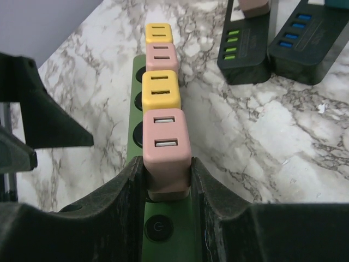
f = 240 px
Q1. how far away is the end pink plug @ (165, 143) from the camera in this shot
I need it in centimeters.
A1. 13.1 cm from the camera.

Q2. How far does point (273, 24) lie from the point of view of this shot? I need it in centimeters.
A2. Roughly 24.4 cm from the viewpoint.

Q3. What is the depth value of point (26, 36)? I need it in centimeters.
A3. It's roughly 50.7 cm from the lens.

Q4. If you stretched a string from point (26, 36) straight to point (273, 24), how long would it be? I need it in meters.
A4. My estimate is 0.505 m.

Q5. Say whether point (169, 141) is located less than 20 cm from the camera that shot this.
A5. Yes

